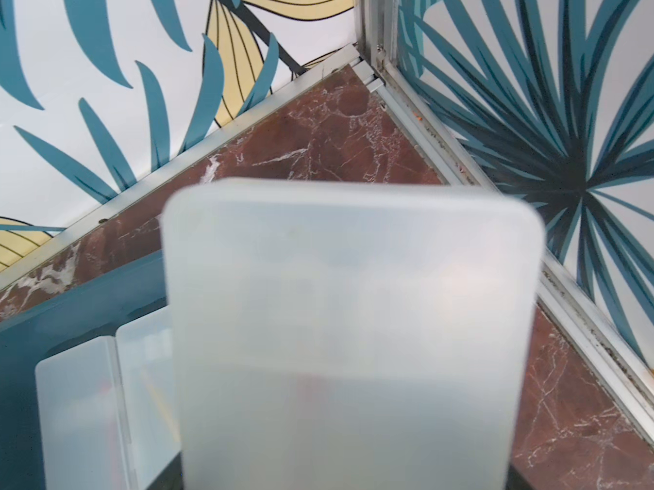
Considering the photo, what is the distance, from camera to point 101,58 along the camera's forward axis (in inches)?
11.14

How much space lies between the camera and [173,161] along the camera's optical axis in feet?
1.28

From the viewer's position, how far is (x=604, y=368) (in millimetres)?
261

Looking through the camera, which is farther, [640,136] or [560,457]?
[560,457]

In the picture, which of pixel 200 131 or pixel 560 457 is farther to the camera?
pixel 200 131

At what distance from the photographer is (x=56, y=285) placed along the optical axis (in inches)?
13.66

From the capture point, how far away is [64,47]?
0.27 m

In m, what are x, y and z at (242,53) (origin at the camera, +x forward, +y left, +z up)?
(0.343, 0.087, 0.182)

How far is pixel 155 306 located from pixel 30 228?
0.652ft

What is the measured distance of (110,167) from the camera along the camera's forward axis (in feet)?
1.19

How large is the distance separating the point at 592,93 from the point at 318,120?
23.5 cm

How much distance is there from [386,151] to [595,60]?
17.1 cm

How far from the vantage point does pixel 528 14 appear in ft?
0.73

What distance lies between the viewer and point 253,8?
0.32 meters

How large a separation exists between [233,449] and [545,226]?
347 millimetres

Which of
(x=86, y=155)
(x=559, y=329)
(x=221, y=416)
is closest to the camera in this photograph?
(x=221, y=416)

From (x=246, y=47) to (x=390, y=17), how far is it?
0.520 feet

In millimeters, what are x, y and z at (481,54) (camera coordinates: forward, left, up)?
(280, -132, 151)

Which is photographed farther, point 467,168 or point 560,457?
point 467,168

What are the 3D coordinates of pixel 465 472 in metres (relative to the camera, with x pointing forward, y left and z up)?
(0.066, -0.029, -0.044)

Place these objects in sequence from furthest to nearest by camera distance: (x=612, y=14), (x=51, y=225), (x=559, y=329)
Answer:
1. (x=51, y=225)
2. (x=559, y=329)
3. (x=612, y=14)

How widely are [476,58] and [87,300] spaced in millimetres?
378

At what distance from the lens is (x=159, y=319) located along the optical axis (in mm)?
287
